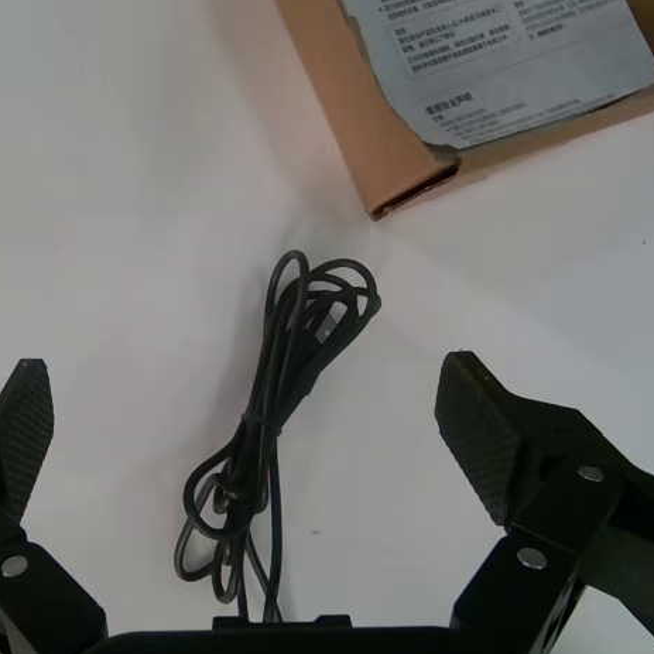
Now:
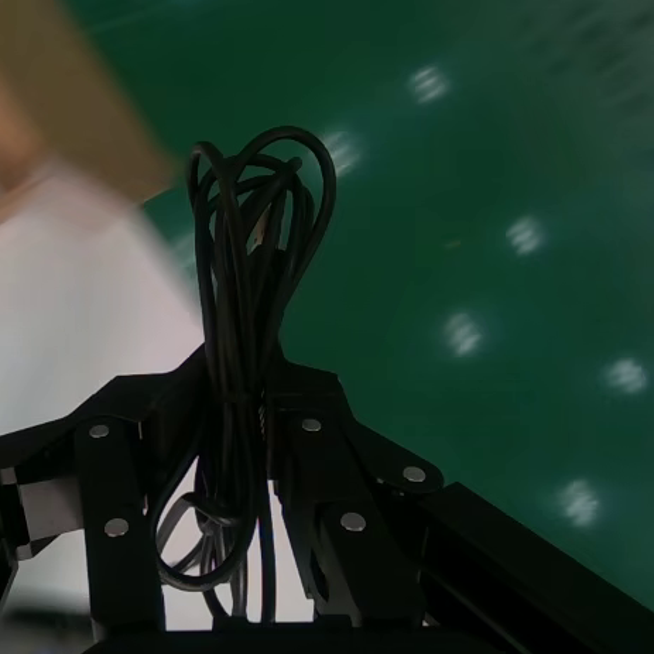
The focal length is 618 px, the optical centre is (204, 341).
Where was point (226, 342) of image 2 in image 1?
moved
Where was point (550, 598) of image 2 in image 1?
on the gripper
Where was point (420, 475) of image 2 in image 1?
on the gripper
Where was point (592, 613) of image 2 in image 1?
on the gripper
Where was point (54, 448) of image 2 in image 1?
on the gripper
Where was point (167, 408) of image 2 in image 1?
on the gripper
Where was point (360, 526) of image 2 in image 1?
on the gripper
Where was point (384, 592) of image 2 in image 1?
on the gripper
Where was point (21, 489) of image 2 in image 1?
on the gripper
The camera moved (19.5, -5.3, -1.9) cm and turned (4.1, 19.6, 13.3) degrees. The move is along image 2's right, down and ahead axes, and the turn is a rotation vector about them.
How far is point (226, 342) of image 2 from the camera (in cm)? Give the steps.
In image 1: it moved, so can't triangulate
Depth ≈ 13.8 cm
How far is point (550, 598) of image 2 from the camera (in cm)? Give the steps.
In image 1: it moves with the camera, so can't triangulate
Depth ≈ 7.5 cm
